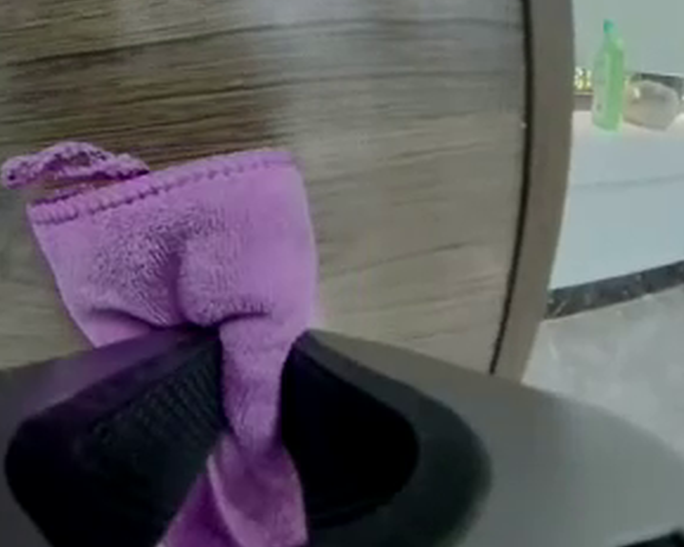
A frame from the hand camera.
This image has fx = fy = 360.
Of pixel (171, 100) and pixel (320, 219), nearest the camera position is pixel (171, 100).
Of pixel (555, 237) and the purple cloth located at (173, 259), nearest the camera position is the purple cloth located at (173, 259).
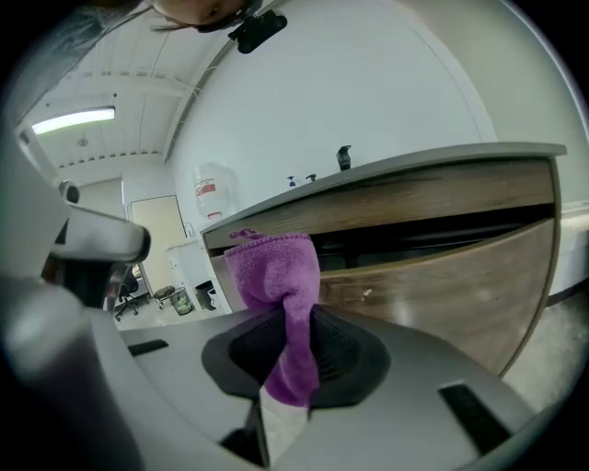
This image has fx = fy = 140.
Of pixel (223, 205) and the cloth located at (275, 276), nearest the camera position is the cloth located at (275, 276).
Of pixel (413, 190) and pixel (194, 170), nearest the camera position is pixel (413, 190).
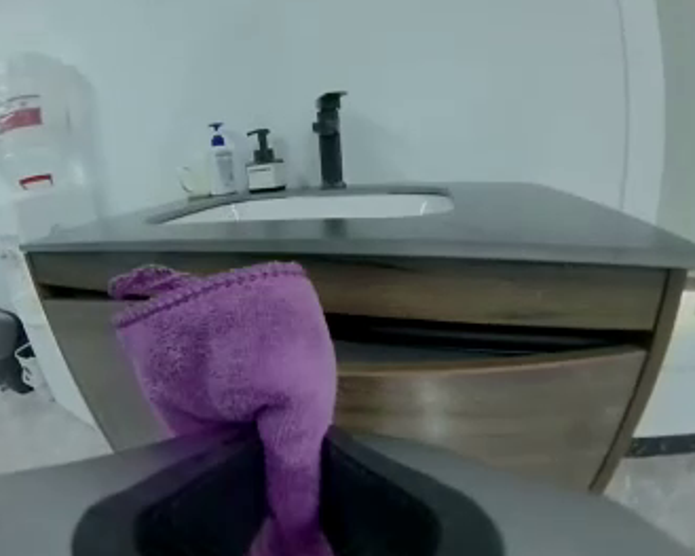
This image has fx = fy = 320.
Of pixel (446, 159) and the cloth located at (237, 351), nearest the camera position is the cloth located at (237, 351).
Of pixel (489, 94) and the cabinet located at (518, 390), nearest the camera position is the cabinet located at (518, 390).
